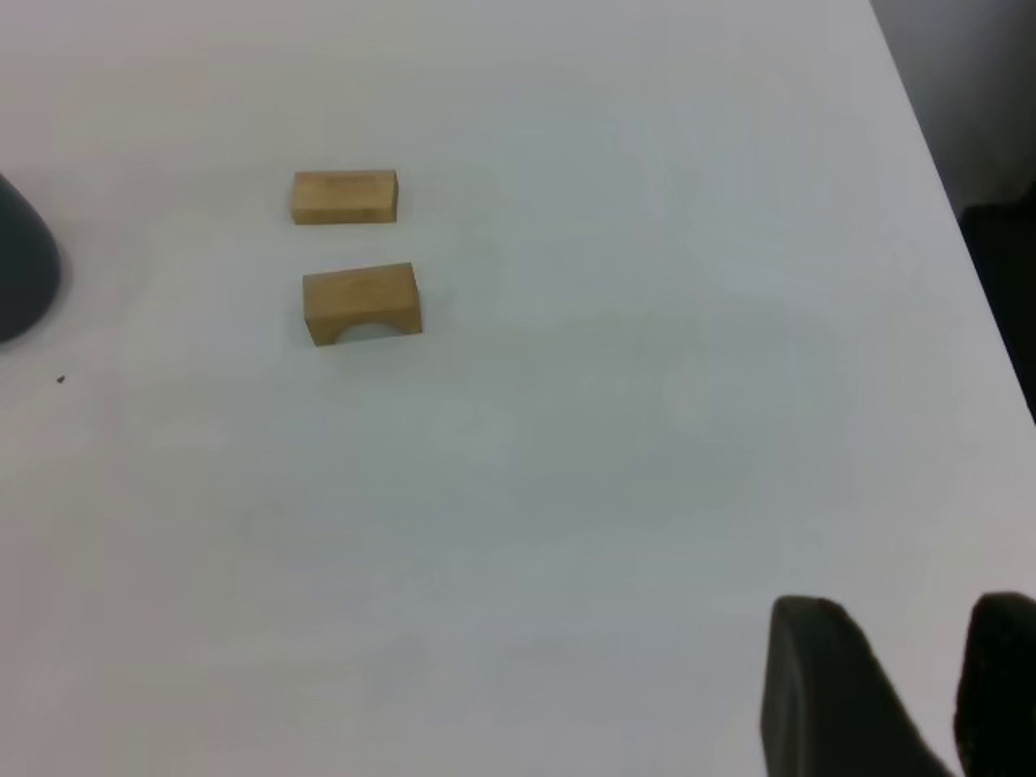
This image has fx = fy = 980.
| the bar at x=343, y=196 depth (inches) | 22.4 |
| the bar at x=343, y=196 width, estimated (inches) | 1.2 |
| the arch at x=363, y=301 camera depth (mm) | 526 |
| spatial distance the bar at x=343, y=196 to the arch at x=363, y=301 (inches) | 3.2 |
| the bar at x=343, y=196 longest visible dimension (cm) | 6.1 |
